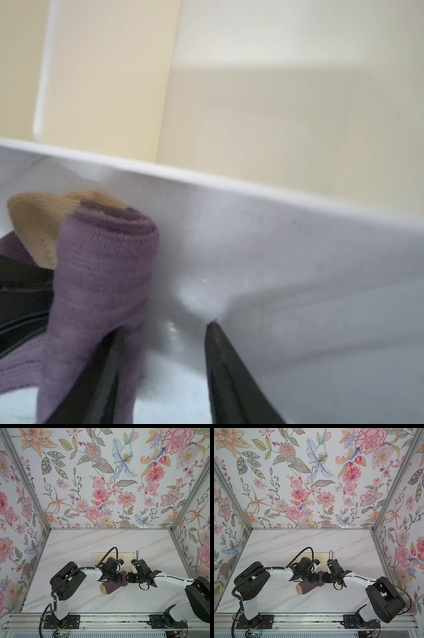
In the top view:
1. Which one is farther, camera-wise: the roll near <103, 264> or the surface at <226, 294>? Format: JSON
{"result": "surface at <226, 294>"}
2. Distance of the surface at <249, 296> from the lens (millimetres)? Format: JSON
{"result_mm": 102}
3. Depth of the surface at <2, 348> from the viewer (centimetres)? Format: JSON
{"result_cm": 8.1}
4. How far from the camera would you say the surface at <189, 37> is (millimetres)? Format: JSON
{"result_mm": 96}
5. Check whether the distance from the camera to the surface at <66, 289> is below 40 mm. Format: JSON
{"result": false}
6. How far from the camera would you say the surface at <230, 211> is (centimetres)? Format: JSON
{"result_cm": 10.2}
